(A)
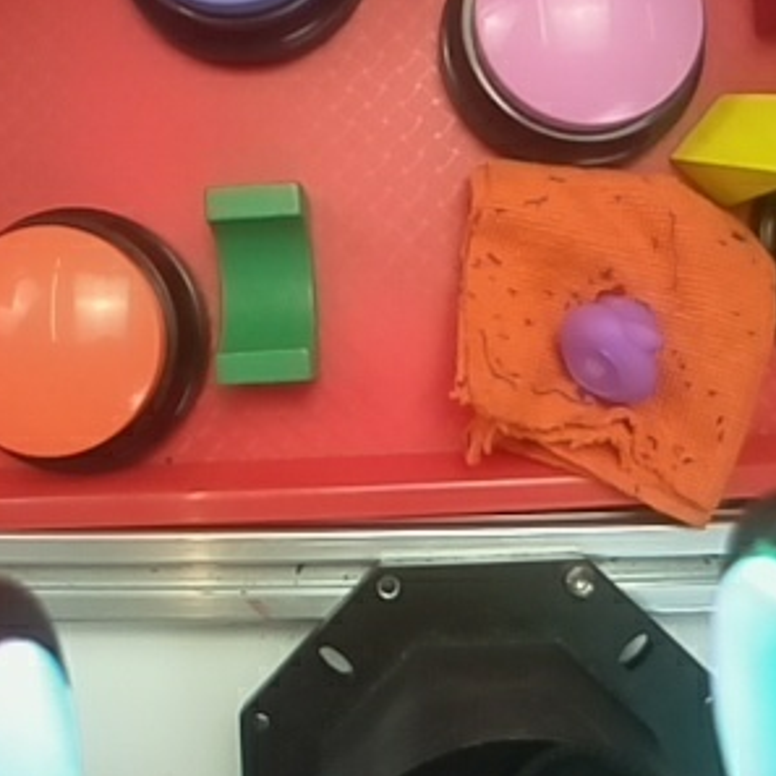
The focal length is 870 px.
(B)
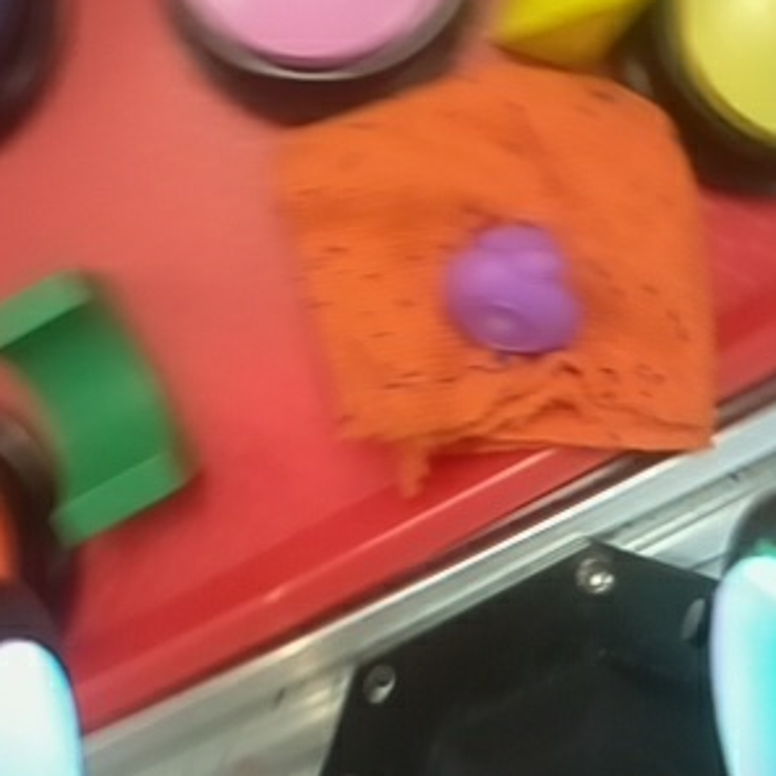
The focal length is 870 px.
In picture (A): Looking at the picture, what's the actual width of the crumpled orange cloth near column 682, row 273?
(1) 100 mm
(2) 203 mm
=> 1
